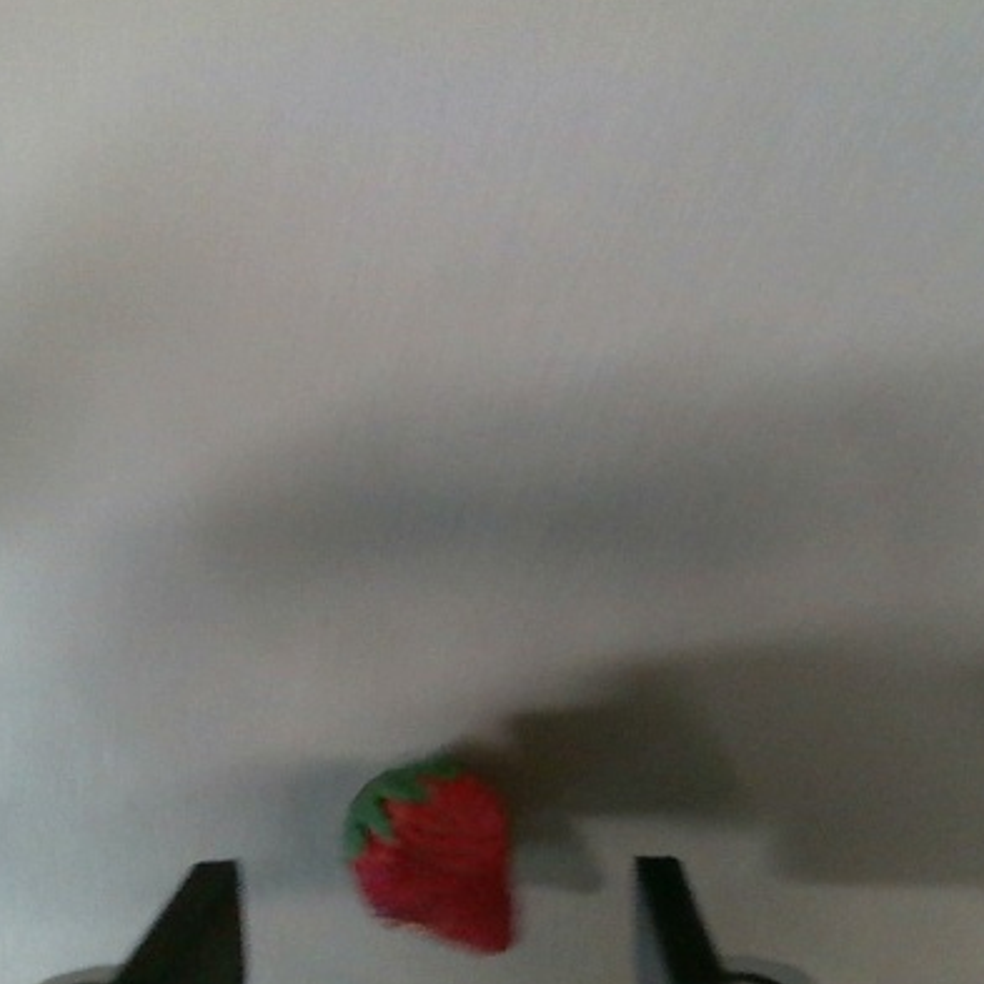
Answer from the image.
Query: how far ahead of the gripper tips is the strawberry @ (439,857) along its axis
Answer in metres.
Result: ~0.016 metres
